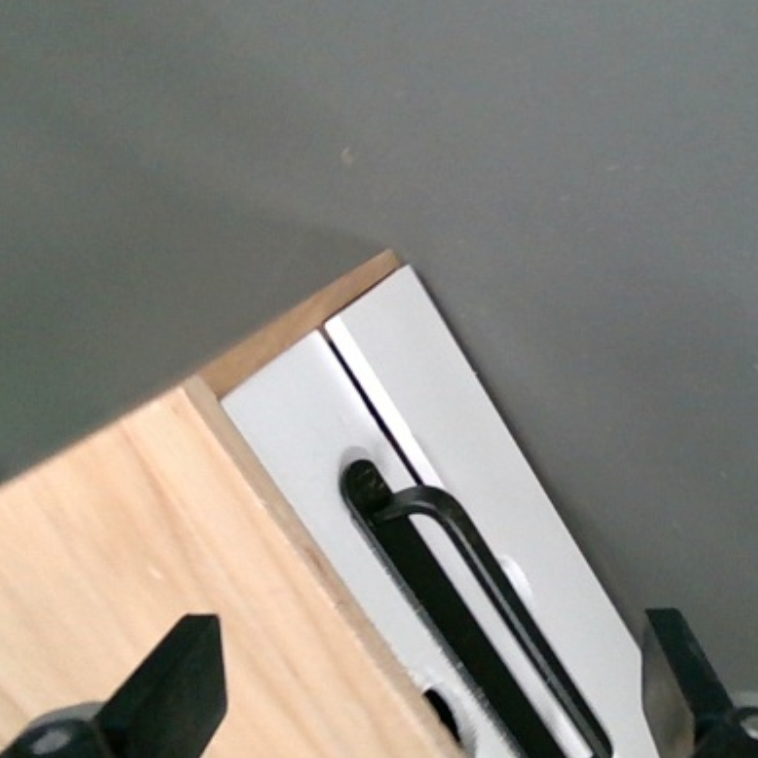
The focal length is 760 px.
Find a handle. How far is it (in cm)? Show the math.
Location: (384, 511)
Opposite edges: (454, 654), (523, 606)
Size in pixels = √((523 - 454)² + (654 - 606)²) = 84 px
True size ≈ 3.6 cm
Depth = focal length × true size / size in pixels = 760 × 3.6 / 84 = 32.6 cm
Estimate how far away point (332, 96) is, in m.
0.412
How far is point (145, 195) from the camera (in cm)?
46.1
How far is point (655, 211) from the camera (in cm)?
39.6
